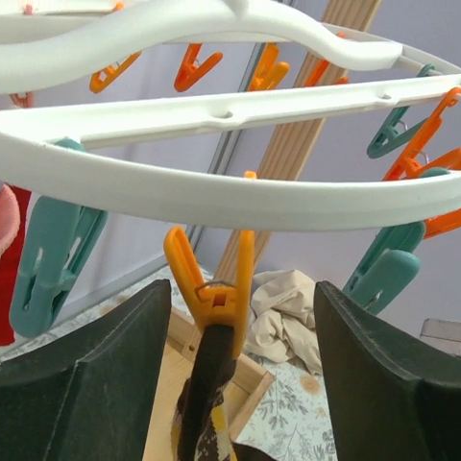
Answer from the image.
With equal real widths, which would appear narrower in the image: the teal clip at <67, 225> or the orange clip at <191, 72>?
the orange clip

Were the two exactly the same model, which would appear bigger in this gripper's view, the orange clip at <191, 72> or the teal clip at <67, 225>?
the teal clip

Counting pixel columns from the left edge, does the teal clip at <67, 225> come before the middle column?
yes

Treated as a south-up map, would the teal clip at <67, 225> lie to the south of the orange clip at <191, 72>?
no

